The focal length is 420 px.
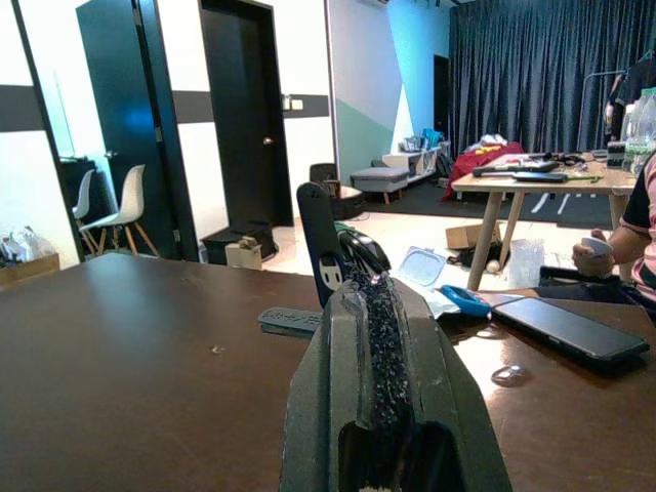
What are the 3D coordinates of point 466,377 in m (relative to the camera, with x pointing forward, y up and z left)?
(0.075, -0.025, -0.025)

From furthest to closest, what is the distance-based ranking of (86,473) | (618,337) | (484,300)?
1. (484,300)
2. (618,337)
3. (86,473)

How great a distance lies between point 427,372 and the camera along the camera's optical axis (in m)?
0.073

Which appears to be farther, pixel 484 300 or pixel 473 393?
pixel 484 300

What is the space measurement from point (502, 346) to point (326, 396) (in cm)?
44.3

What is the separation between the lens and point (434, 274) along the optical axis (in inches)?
20.54

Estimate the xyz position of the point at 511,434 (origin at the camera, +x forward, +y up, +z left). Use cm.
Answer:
(32.9, -15.5, -14.6)

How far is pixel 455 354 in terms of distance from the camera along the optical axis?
8.0 centimetres

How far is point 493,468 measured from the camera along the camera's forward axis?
0.205 feet

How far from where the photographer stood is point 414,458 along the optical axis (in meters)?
0.068

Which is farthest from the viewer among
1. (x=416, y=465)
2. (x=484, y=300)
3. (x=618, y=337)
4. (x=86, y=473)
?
(x=484, y=300)

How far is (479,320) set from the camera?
52.5 centimetres

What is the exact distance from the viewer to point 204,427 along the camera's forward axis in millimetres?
375

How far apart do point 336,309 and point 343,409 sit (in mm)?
26

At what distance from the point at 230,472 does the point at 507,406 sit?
24.0 centimetres

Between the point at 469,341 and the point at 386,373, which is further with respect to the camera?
the point at 469,341

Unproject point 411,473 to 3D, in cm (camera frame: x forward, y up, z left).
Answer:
(6.8, -3.8, -1.4)

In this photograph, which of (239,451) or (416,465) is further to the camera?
(239,451)

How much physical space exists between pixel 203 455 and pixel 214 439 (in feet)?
0.063

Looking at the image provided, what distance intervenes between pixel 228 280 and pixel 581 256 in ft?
2.608

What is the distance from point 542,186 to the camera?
4.435 ft

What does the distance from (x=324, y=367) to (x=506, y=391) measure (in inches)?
14.54

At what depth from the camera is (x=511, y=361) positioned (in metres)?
0.430
